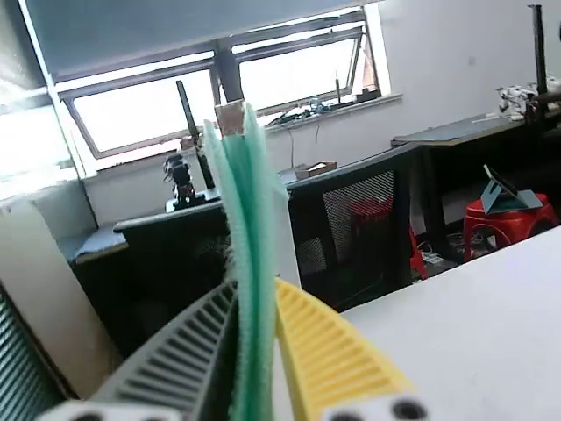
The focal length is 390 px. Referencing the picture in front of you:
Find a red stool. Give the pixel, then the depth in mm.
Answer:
(512, 219), 1648 mm

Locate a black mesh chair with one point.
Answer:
[368,219]

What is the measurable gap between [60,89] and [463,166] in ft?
6.838

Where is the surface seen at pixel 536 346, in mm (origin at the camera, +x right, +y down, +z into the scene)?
(258, 134, 397)

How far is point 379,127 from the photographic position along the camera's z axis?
7.829ft

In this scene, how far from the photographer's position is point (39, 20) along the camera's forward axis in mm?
1812

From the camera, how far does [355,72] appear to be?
2414 mm

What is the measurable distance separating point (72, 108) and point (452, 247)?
2027 millimetres

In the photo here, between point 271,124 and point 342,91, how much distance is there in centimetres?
51.5

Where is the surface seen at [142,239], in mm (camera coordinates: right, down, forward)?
(-191, 38, 550)

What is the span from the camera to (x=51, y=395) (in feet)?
3.170

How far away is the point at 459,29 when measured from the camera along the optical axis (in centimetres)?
245.5

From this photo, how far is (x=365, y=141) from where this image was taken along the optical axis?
236.9 centimetres

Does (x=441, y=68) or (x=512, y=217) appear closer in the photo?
(x=512, y=217)

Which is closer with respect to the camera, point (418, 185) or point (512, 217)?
point (512, 217)

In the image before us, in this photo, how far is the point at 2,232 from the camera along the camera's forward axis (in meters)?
0.953

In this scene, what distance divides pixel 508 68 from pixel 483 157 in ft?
2.790

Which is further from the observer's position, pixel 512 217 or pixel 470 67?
pixel 470 67

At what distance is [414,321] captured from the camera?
495mm
